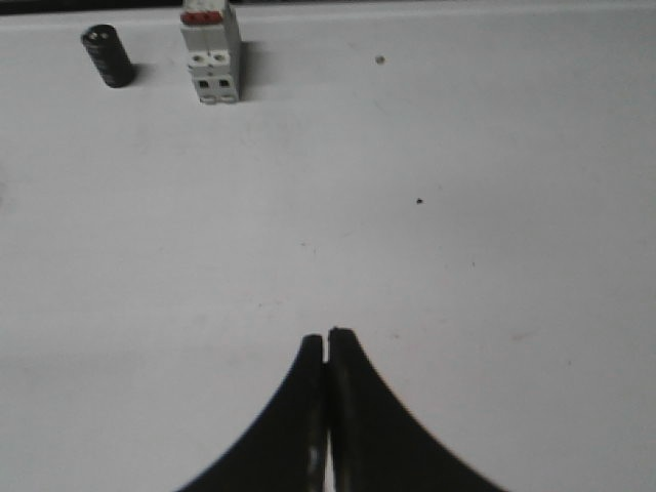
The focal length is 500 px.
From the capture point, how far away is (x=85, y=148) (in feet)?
1.422

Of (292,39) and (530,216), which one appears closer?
(530,216)

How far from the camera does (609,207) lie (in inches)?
15.35

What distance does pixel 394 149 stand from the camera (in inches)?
16.73

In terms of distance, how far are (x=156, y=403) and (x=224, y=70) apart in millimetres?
266

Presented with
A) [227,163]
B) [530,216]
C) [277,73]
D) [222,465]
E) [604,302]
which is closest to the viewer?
[222,465]

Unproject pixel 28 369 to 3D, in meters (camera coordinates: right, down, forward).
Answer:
(-0.194, 0.089, 0.334)

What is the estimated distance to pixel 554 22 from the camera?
50.5 centimetres

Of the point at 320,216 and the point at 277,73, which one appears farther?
the point at 277,73

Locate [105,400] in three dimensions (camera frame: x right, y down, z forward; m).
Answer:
(-0.139, 0.105, 0.322)

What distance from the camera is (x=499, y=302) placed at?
1.150 ft

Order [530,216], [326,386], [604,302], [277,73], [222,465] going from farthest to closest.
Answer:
[277,73] > [530,216] > [604,302] > [326,386] > [222,465]

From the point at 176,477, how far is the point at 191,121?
0.937ft

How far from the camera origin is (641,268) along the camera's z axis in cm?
36.2

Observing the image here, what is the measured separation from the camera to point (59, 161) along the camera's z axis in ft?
1.399

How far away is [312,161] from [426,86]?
0.441ft

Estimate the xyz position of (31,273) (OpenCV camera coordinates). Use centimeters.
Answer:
(-21.4, 2.8, 37.1)

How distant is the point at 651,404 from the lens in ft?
1.026

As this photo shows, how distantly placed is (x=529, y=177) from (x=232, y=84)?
26.0 centimetres

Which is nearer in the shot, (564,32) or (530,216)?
(530,216)

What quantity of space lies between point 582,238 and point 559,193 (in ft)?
0.137

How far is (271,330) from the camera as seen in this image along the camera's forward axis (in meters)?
0.344

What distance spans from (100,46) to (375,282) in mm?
305
